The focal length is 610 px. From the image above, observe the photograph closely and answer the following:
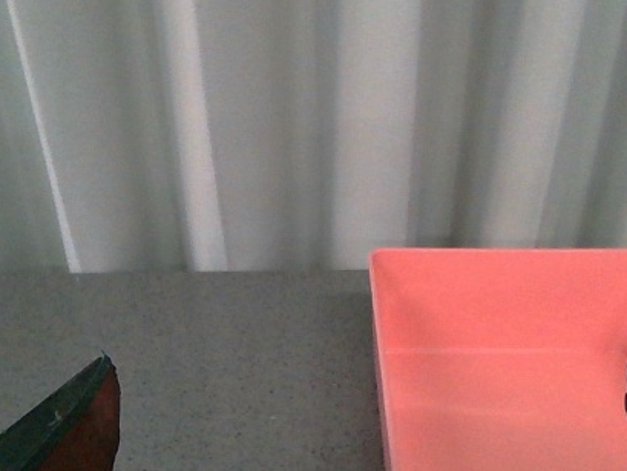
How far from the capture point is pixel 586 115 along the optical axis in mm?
623

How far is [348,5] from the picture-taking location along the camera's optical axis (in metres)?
0.555

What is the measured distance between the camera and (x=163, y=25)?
1.854 feet

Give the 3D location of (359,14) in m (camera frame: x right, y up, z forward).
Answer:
(0.042, 0.201, 0.555)

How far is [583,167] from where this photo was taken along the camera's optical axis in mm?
666

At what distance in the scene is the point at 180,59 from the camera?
1.864 ft

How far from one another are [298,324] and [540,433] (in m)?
0.239

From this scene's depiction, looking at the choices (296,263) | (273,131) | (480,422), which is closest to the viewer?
(480,422)

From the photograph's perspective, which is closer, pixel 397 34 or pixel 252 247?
pixel 397 34

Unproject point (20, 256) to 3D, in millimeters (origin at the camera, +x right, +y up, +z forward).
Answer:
(-348, -25, 721)

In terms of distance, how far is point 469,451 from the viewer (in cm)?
45.5

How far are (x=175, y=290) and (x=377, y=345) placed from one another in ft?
1.006

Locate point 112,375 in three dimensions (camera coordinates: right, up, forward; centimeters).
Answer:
(-3.2, -2.2, 9.8)

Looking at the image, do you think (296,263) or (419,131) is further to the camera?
(296,263)

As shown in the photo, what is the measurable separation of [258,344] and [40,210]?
30.5cm

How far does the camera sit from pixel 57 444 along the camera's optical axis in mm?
79

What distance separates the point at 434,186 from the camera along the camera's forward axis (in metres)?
0.668

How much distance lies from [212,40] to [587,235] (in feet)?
1.581

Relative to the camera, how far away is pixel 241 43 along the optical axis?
0.570m

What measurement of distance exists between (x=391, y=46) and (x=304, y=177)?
0.565 feet

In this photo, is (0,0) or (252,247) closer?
(0,0)

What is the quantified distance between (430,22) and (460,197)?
0.203 meters

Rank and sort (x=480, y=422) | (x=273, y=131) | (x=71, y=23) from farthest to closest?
(x=273, y=131) > (x=71, y=23) > (x=480, y=422)
